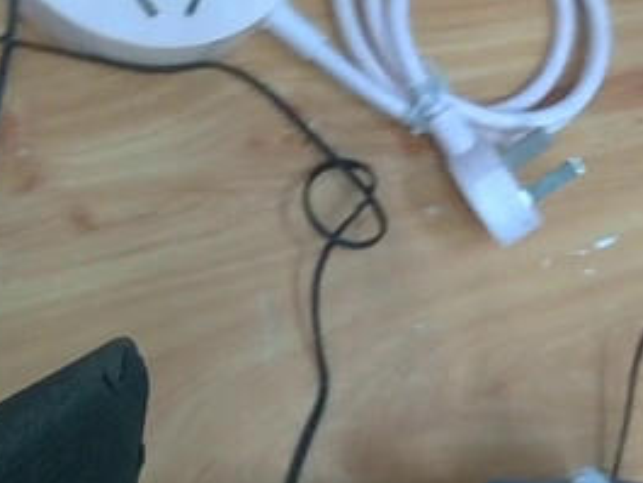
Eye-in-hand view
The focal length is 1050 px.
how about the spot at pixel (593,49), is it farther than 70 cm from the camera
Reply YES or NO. NO
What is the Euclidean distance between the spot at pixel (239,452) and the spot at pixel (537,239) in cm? The direct distance between the spot at pixel (239,452) and the spot at pixel (537,239) works out to 12.9 cm.
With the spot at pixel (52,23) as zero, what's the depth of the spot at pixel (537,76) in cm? How much farther the spot at pixel (537,76) is than the spot at pixel (52,23) from the camera: 6.3 cm.
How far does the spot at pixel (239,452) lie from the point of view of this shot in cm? From the lens, the spot at pixel (239,452) is about 33.7 cm away.
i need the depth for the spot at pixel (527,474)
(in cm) The estimated depth of the spot at pixel (527,474) from the camera is 36.5 cm.
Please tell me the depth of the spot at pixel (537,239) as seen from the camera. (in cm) From the lens, the spot at pixel (537,239) is about 37.4 cm away.
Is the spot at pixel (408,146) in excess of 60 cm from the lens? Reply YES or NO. NO
